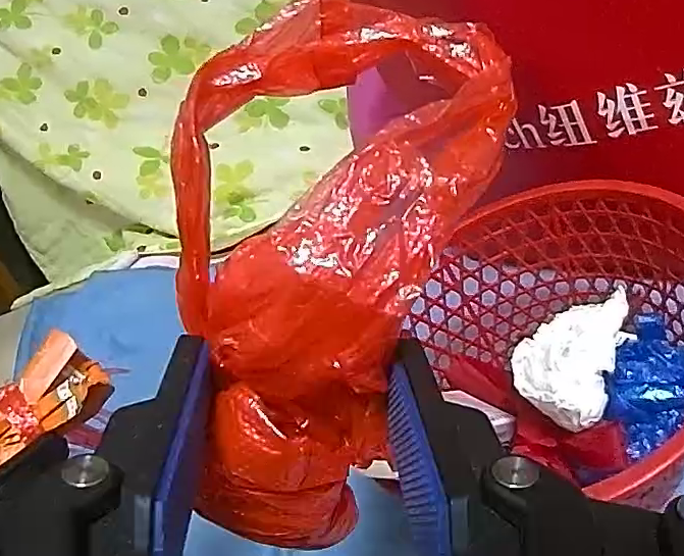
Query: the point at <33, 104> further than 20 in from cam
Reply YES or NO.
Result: YES
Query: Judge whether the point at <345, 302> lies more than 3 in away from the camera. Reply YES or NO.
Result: YES
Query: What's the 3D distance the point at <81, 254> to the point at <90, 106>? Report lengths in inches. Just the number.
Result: 14.0
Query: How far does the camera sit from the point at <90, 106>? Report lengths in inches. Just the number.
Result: 47.3
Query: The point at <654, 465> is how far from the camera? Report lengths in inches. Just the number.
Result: 9.2
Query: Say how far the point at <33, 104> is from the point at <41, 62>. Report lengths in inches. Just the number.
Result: 3.7
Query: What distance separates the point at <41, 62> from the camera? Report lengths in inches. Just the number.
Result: 46.2
